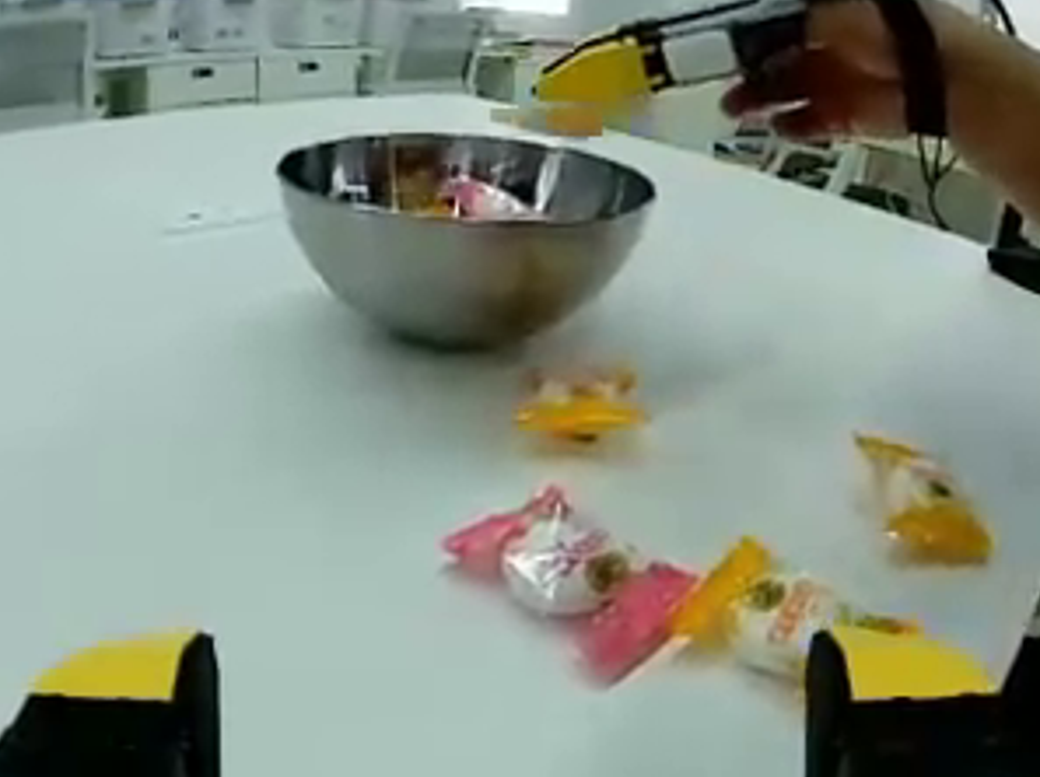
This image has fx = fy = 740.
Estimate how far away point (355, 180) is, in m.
0.433
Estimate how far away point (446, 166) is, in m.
0.464
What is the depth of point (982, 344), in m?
0.452
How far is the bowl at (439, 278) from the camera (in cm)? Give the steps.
Actual size ≈ 15.7 cm
Opposite edges: (299, 241), (635, 241)
Apparent size = 635 − 299 = 336 px
Distance = focal length × actual size ÷ apparent size = 740 × 15.7 ÷ 336 = 34.6 cm
